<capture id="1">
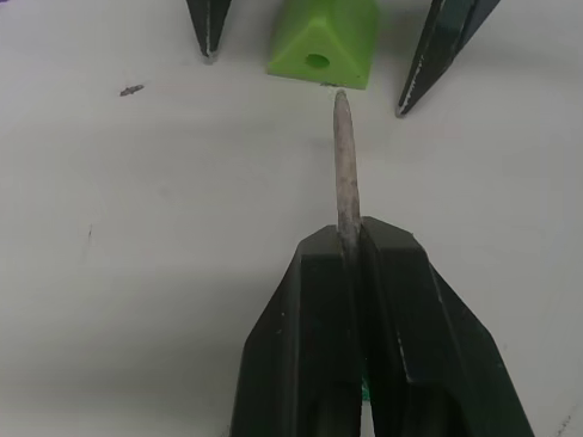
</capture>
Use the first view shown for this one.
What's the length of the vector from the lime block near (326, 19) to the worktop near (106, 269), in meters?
0.089 metres
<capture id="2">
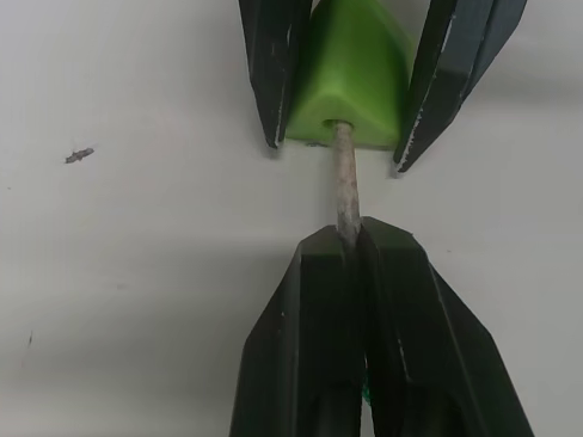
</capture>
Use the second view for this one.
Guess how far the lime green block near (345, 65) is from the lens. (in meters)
0.102 metres
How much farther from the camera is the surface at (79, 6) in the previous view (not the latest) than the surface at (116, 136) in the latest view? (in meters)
0.032 metres
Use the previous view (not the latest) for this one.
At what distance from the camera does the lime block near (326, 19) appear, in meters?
0.122 metres
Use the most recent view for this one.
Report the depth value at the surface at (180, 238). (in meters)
0.116 metres
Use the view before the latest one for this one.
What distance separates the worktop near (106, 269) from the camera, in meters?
0.129 metres
